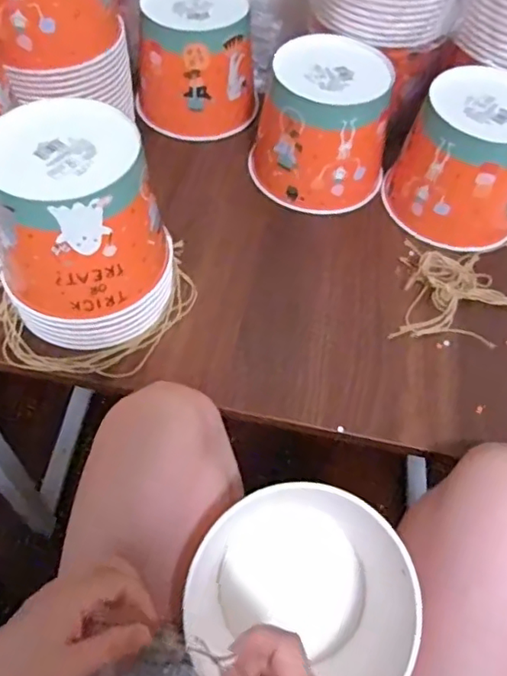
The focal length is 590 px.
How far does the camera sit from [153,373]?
1.888 ft

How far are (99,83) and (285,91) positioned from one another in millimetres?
218

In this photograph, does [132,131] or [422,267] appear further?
[422,267]

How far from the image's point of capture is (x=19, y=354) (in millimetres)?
566

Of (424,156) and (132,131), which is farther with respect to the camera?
(424,156)

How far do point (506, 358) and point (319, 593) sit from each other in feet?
0.963

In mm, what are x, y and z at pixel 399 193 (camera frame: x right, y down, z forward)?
(171, -169, 694)

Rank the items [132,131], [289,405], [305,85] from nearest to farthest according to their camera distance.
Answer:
[132,131]
[289,405]
[305,85]

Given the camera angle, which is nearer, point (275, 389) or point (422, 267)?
point (275, 389)

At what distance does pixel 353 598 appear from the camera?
53.5cm

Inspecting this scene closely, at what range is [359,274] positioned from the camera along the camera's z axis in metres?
0.657

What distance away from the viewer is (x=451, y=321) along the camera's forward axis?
62.3 cm

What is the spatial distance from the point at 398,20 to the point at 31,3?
0.391m

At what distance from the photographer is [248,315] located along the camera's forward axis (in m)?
0.624

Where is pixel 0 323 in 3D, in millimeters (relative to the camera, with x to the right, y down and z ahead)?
(-255, -15, 590)

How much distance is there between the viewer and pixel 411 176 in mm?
670

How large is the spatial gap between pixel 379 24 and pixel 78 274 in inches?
17.51

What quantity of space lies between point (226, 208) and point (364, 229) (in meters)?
0.166

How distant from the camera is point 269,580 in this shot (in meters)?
0.549

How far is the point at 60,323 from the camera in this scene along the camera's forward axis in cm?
57.7

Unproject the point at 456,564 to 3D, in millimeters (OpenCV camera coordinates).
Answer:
(148, 165, 437)

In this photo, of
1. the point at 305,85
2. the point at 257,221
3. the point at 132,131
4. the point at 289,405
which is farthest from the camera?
the point at 257,221

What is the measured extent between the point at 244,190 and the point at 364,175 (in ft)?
0.482
